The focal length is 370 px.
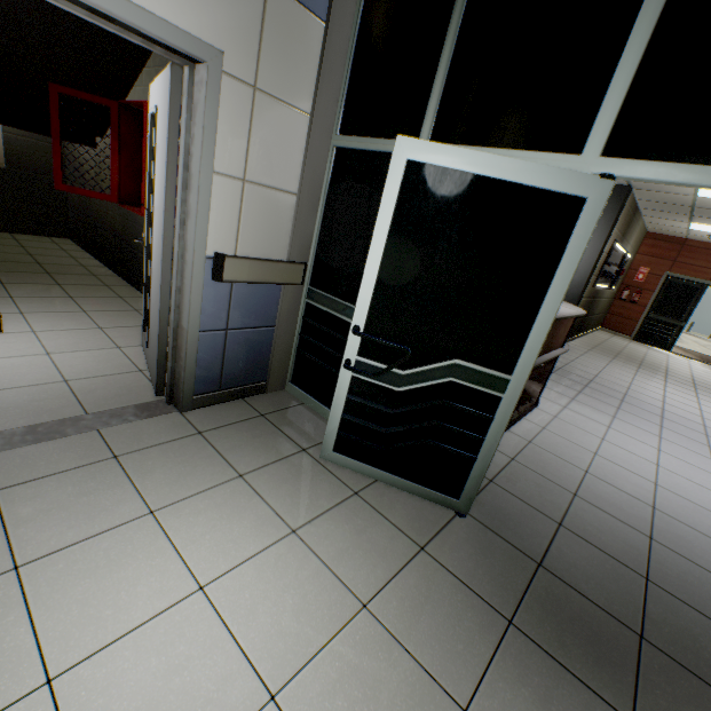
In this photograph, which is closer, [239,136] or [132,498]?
[132,498]

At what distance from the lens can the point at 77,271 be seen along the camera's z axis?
505 centimetres

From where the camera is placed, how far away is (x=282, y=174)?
2.49 metres

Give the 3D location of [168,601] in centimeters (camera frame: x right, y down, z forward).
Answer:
(-74, 98, 144)

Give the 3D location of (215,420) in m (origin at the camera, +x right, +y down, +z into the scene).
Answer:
(-1.01, 0.47, 2.63)

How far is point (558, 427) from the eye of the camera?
13.0ft

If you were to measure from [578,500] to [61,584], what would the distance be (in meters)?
3.15

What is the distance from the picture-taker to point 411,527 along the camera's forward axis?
83.4 inches

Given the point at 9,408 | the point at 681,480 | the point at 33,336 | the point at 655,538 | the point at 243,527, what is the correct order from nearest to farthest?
the point at 243,527
the point at 9,408
the point at 655,538
the point at 33,336
the point at 681,480

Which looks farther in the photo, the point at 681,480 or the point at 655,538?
the point at 681,480

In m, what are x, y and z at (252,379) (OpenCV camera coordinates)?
(-0.85, 0.20, 3.02)

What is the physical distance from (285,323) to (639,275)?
43.7 feet

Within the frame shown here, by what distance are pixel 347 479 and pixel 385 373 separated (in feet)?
2.48

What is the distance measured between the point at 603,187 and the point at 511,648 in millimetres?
2089

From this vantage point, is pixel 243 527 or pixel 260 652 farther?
pixel 243 527

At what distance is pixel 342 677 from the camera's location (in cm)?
134

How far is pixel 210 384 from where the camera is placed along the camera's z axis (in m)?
2.73

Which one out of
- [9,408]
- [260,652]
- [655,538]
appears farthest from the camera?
[655,538]

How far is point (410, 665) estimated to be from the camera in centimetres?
143

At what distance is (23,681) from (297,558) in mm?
983

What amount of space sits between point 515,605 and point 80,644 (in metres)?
1.84

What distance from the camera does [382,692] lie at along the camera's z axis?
4.37 ft

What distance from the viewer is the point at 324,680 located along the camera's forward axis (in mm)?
1321
